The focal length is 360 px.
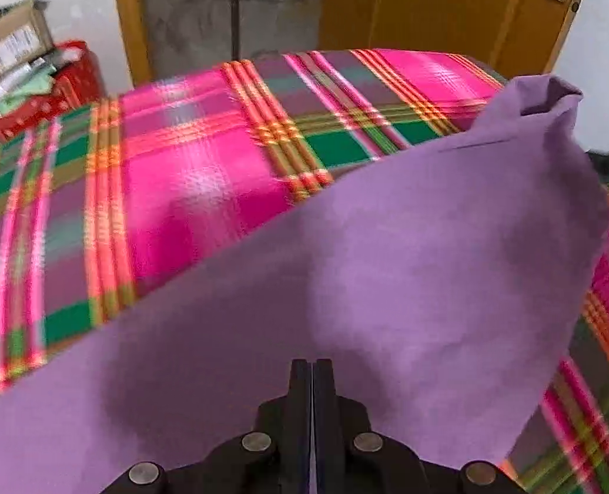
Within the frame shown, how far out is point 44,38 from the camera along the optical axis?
2.278 ft

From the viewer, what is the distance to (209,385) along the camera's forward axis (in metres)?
0.141

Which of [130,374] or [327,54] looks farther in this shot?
[327,54]

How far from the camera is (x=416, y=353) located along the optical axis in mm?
150

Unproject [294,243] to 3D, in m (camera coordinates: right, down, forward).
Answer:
(-0.005, -0.002, 0.179)

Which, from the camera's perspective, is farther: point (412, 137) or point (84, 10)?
point (84, 10)

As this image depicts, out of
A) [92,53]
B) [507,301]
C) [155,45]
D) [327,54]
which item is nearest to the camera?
[507,301]

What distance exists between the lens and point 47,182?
21.0 centimetres

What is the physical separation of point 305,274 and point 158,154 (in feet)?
0.440

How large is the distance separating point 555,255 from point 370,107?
6.78 inches

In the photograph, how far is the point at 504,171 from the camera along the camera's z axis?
8.30 inches

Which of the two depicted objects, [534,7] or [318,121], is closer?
[318,121]

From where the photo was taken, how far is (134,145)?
22.8 cm

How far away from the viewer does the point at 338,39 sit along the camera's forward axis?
46.64 inches

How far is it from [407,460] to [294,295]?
10.6 centimetres

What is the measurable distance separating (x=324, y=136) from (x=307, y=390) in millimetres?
183

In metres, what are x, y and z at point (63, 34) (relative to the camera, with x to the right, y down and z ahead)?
(-0.707, -0.643, 0.753)

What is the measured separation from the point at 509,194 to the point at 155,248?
213 mm

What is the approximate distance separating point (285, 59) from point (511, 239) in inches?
9.85

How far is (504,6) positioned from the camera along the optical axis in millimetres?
590

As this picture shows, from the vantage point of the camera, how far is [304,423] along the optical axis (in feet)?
0.270

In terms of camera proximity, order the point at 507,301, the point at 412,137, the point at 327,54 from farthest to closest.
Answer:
the point at 327,54, the point at 412,137, the point at 507,301

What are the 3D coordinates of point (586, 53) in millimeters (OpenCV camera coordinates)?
(719, -525, 620)
